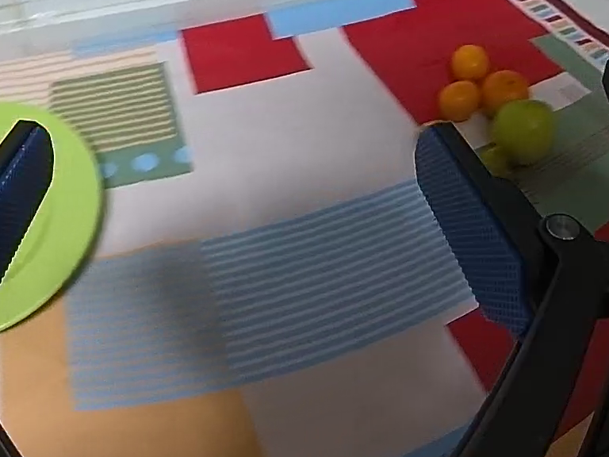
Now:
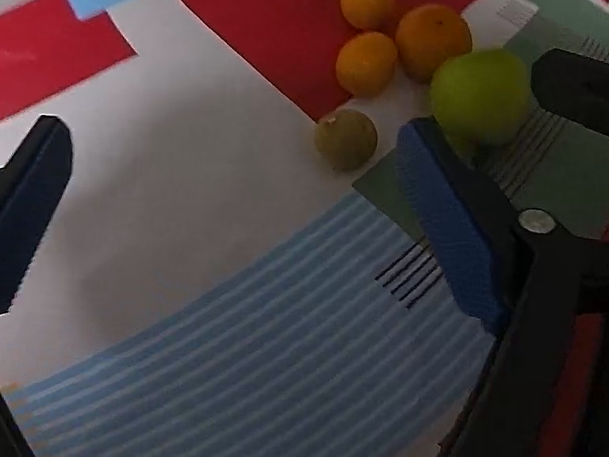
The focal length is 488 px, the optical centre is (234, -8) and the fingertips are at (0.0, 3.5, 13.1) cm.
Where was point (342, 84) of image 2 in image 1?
[441, 109]
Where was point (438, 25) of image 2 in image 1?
[509, 84]
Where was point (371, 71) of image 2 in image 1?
[461, 105]
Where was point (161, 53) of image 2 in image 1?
[328, 70]
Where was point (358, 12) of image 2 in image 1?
[462, 67]
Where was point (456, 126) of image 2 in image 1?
[500, 147]
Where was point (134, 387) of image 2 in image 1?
[270, 250]
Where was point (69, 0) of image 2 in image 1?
[269, 24]
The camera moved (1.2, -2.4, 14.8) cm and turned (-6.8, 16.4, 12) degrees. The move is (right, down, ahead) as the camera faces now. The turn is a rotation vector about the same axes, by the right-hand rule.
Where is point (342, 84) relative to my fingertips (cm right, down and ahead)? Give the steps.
Same point in image 1: (441, 109)
Lens distortion: too large to triangulate
Depth by eye ≈ 24.0 cm
Right of the camera ≈ 5.5 cm
Down from the camera ≈ 4.6 cm
From the fingertips = (right, down, depth) − fingertips = (5.5, 4.6, 24.0) − (0.0, 3.5, 13.1) = (5.5, 1.1, 10.9) cm
Between the fingers? no
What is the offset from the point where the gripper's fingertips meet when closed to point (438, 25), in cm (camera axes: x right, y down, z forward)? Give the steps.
Same point in image 1: (509, 84)
Lens distortion: too large to triangulate
Depth by eye ≈ 23.6 cm
Right of the camera ≈ 10.6 cm
Down from the camera ≈ 1.7 cm
From the fingertips = (right, down, depth) − fingertips = (10.6, 1.7, 23.6) − (0.0, 3.5, 13.1) = (10.6, -1.8, 10.5) cm
Between the fingers? no
